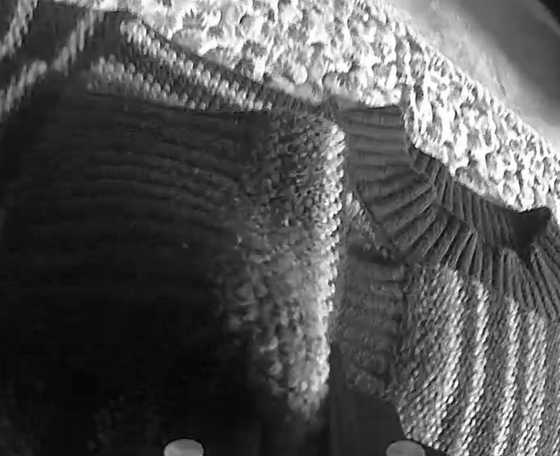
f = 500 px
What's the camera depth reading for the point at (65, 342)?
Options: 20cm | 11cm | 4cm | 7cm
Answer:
11cm
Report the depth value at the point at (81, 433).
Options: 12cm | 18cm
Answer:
12cm
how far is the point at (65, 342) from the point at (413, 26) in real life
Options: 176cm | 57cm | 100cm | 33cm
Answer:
33cm
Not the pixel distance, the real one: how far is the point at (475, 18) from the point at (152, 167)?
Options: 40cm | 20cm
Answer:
40cm
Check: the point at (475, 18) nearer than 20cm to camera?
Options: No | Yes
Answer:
No
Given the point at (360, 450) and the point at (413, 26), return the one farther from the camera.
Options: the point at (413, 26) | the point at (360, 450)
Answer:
the point at (413, 26)
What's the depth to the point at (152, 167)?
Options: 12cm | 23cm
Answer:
12cm
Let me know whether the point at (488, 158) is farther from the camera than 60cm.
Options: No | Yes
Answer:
No
